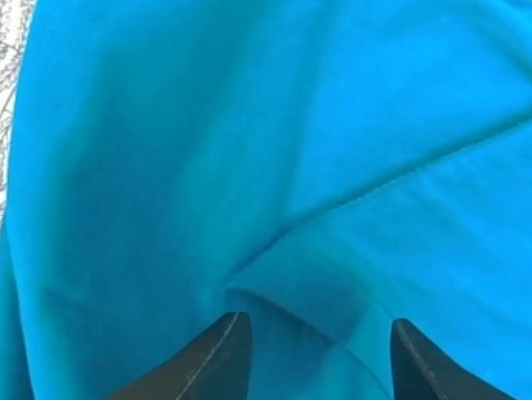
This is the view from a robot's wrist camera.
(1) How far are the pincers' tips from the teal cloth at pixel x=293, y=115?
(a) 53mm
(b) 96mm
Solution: a
